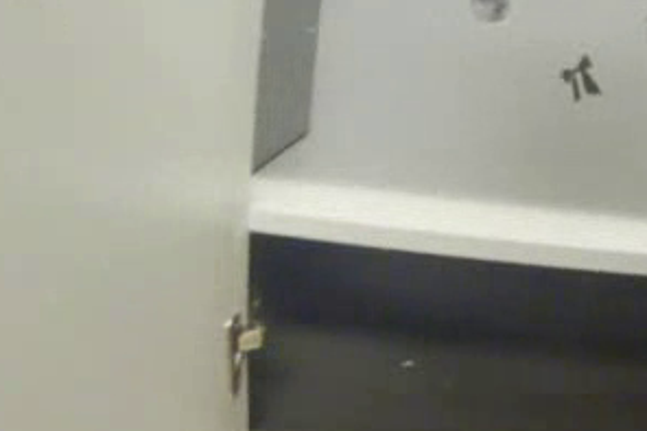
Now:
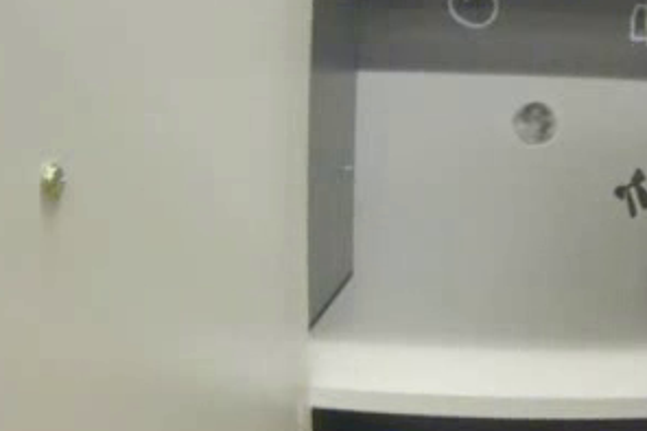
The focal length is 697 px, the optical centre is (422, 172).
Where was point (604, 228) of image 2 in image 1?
[547, 105]
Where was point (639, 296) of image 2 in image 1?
[572, 167]
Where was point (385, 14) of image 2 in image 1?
out of view
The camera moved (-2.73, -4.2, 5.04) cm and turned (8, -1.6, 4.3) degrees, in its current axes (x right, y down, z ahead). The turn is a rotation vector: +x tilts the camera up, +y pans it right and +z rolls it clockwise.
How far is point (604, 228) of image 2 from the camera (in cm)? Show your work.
Same point in image 1: (547, 105)
Lens distortion: too large to triangulate
Estimated depth ≈ 61.4 cm
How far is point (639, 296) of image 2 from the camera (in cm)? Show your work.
Same point in image 1: (572, 167)
Lens distortion: too large to triangulate
Estimated depth ≈ 61.9 cm
